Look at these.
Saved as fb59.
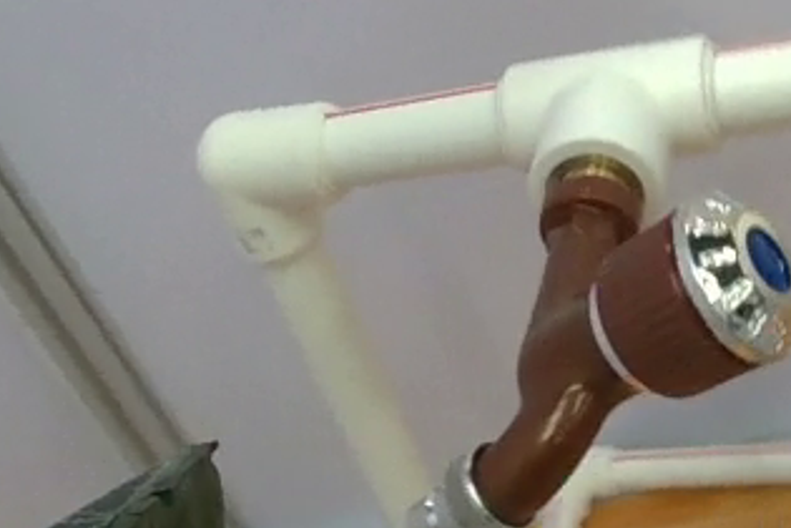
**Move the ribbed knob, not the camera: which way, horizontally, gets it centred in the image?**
Left

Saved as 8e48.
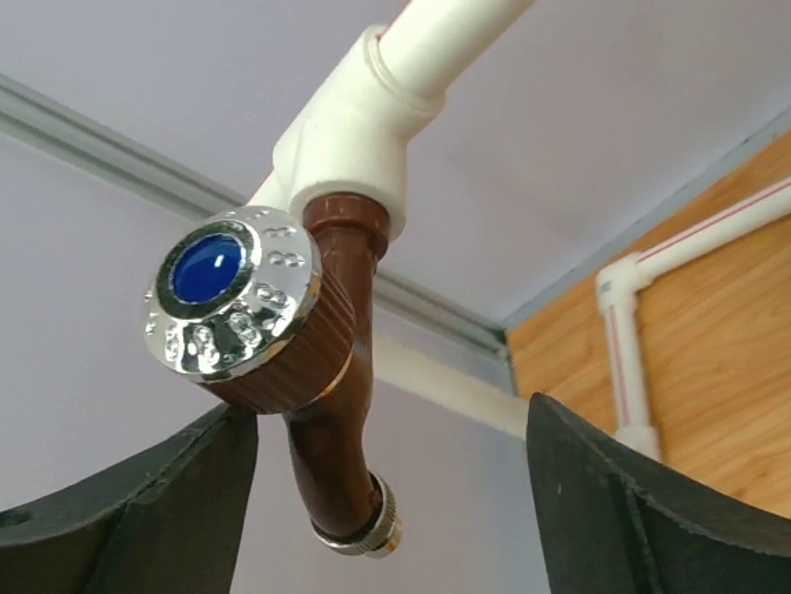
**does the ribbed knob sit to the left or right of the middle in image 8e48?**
Left

